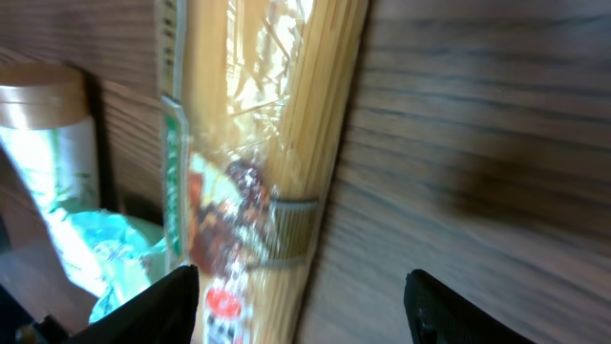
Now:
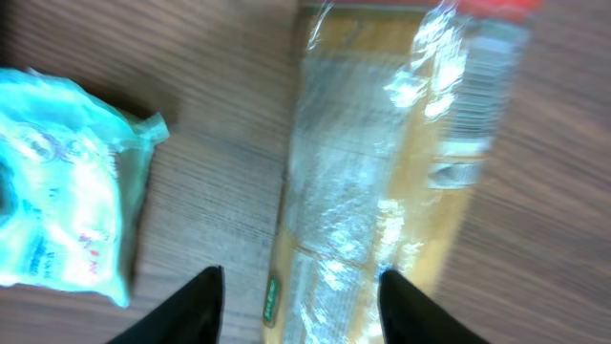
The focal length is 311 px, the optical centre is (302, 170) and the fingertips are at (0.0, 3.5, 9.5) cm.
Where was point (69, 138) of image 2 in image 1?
[119, 246]
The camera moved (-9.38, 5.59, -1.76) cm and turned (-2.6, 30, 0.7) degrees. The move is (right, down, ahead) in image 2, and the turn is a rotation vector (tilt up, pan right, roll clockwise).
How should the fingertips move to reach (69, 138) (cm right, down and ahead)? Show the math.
In image 1: (119, 246)
Lens distortion: small
Without the rotation = (119, 246) rotated by (2.6, -30, -0.7) degrees = (-237, 286)
Disparity in x = -237 - 69 = -306 px
Pixels from centre = -237 - 302 = -539 px
Depth = (focal length * move right - pixels from centre * move ahead) / disparity = (311 * (-9.38) - (-539) * (-1.76)) / (-306) = (-2917.18 - 948.64) / (-306) = -3865.82 / (-306) = 12.6 cm
Right of the camera: about -9.6 cm
Down from the camera: about -1.3 cm
From the fingertips = (right, down, depth) - fingertips = (-9.6, -1.3, 12.6) - (0.0, 3.5, 9.5) = (-9.6, -4.8, 3.1) cm
Between the fingers? no
